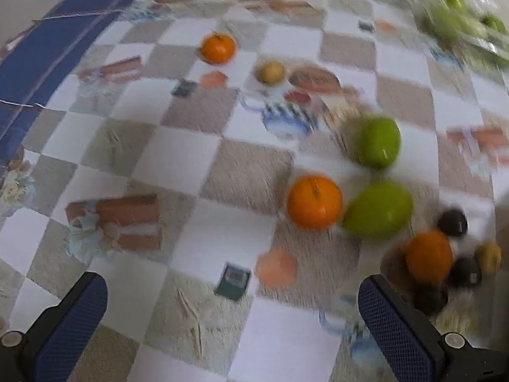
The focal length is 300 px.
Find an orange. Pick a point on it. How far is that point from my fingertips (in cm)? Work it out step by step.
Where the fingertips would meet: pixel (229, 264), depth ≈ 13.1 cm
Orange: pixel (313, 207), depth ≈ 19.6 cm
Forward = object depth − fingertip depth = 19.6 − 13.1 = 6.5 cm
Right of the fingertips ≈ 5.6 cm
Down from the fingertips ≈ -2.1 cm
Straight-line distance = √(forward² + right² + down²) = √(6.5² + 5.6² + (-2.1)²) = 8.8 cm
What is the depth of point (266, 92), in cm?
28.8
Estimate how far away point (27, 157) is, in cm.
29.5
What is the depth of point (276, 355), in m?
0.18
